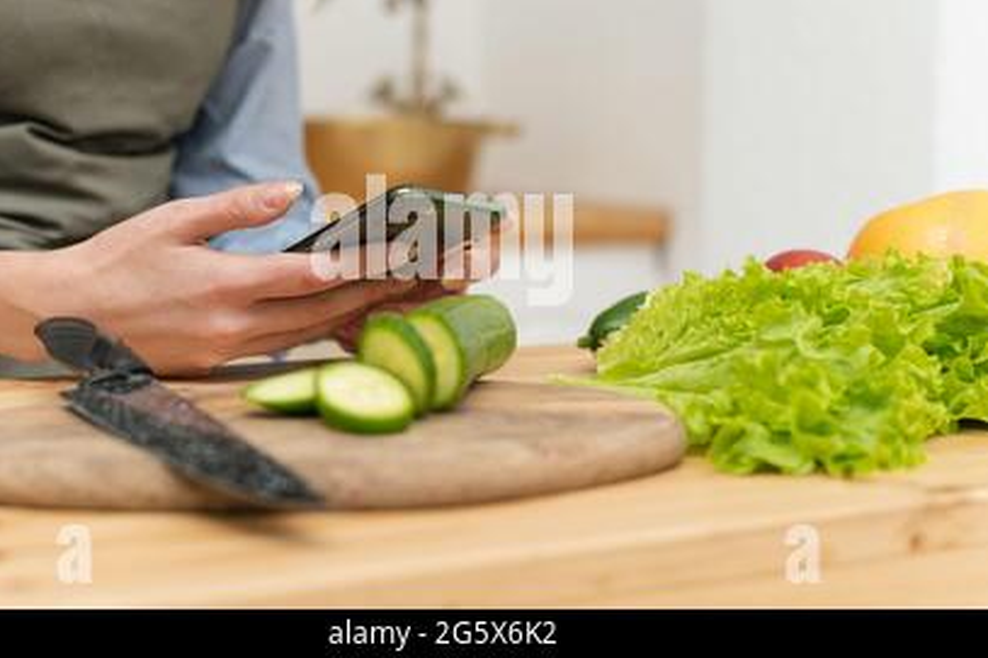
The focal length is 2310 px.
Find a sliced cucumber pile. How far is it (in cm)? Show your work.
Location: (399, 367)
Endpoints: (256, 404), (513, 326)
Size in the image = √((513 − 256)² + (404 − 326)²) = 269 px
Actual size ≈ 12.3 cm
Distance = focal length × actual size / size in the image = 2310 × 12.3 / 269 = 105.6 cm
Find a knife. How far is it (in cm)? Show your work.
Location: (166, 421)
Endpoints: (35, 331), (319, 506)
Size in the image = √((319 − 35)² + (506 − 331)²) = 334 px
Actual size ≈ 14.8 cm
Distance = focal length × actual size / size in the image = 2310 × 14.8 / 334 = 102.4 cm
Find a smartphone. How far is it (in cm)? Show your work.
Location: (409, 222)
Endpoints: (285, 248), (506, 210)
Size in the image = √((506 − 285)² + (248 − 210)²) = 224 px
Actual size ≈ 11.5 cm
Distance = focal length × actual size / size in the image = 2310 × 11.5 / 224 = 118.6 cm
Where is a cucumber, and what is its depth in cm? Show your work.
Location: (464, 341)
Endpoints: (438, 409), (481, 297)
Size in the image = √((481 − 438)² + (409 − 297)²) = 120 px
Actual size ≈ 5.7 cm
Distance = focal length × actual size / size in the image = 2310 × 5.7 / 120 = 109.7 cm
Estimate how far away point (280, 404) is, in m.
1.05
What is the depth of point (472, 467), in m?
0.99
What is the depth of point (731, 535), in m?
0.97
